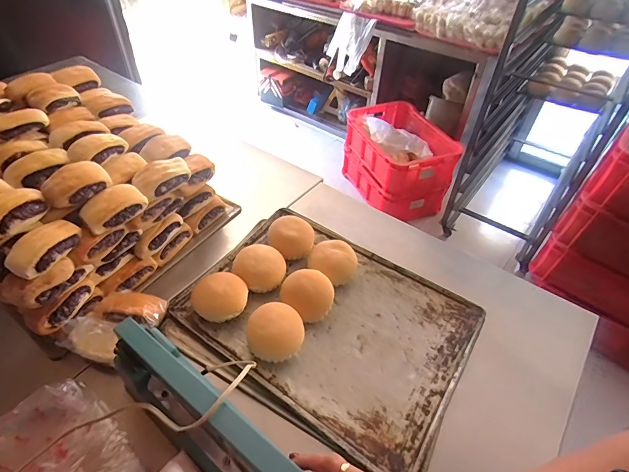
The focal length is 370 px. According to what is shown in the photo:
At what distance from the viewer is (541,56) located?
5.899 feet

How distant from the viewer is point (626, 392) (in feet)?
4.60

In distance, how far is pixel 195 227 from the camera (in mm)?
773

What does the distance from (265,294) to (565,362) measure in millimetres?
587

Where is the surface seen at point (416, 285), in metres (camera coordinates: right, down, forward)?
(0.185, 0.091, 0.698)

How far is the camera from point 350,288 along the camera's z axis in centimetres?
68.9

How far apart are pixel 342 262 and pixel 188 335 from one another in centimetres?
29.3

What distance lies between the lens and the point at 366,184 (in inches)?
75.14

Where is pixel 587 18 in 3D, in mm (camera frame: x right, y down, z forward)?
(1217, -975, 1757)

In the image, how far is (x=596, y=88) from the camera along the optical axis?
180.9 cm

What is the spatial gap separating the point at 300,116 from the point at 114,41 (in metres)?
1.27

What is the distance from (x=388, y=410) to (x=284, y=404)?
0.497 ft

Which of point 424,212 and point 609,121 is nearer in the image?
point 609,121

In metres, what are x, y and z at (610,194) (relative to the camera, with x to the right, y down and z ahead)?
(0.875, -0.123, 1.170)

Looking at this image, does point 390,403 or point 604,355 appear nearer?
point 390,403

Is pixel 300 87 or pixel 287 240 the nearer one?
pixel 287 240

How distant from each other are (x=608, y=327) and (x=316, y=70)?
6.469 ft

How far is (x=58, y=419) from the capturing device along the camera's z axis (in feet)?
1.55

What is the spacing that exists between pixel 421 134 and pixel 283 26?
1.26 m

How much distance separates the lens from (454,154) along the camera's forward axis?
177.4 centimetres

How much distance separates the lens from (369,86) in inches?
85.49

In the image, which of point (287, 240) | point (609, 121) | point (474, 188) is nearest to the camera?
point (287, 240)

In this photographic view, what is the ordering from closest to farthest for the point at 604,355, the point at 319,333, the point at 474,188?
1. the point at 319,333
2. the point at 604,355
3. the point at 474,188
